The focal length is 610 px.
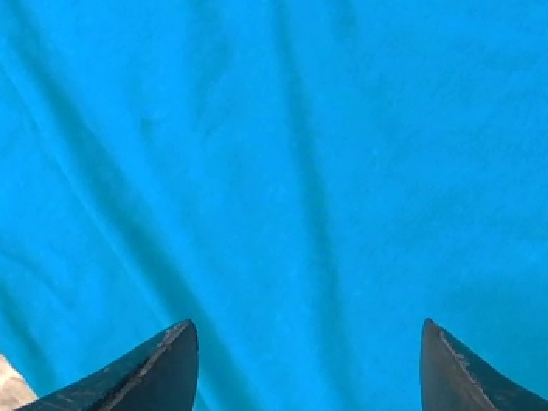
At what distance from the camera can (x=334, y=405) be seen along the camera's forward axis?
0.838 ft

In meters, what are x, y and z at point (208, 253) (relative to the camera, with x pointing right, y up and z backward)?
(-0.029, -0.022, -0.278)

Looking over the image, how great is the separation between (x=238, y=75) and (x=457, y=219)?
0.11m

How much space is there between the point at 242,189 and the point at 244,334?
6.4 centimetres

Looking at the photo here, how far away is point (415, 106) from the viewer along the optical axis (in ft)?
0.82

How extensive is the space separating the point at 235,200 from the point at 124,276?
0.07m

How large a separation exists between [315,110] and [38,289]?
0.539 feet

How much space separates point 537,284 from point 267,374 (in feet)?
0.40

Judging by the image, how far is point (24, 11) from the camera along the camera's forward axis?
31.6 centimetres

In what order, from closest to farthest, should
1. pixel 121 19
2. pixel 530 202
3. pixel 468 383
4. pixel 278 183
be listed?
pixel 468 383 → pixel 530 202 → pixel 278 183 → pixel 121 19

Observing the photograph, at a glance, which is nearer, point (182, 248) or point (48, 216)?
point (182, 248)

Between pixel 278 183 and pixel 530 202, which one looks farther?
pixel 278 183

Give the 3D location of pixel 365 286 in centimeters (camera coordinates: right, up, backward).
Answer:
(3.9, -3.4, -25.4)

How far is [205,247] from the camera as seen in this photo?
0.28 meters

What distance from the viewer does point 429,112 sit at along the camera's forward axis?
0.25m

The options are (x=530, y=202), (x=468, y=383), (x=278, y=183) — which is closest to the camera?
(x=468, y=383)

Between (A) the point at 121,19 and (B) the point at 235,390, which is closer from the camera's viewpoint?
(B) the point at 235,390

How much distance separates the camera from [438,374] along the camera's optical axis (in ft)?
0.39

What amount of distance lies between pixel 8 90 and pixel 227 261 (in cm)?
14.5

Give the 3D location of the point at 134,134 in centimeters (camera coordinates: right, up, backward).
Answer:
(-6.4, 3.2, -29.2)

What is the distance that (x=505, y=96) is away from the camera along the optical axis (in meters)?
0.24

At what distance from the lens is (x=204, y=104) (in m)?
0.28

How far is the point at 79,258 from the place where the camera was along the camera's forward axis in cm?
30.3
